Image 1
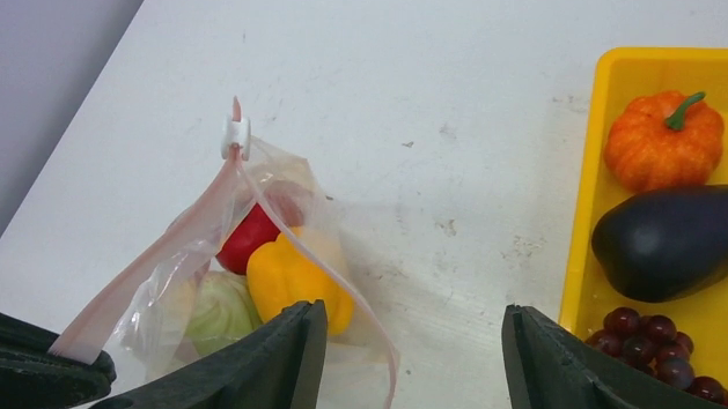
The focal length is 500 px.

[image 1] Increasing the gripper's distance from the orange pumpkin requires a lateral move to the left.
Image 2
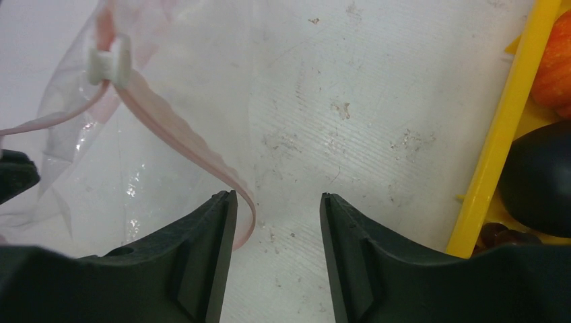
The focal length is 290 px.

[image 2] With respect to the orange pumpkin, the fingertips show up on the left side of the frame.
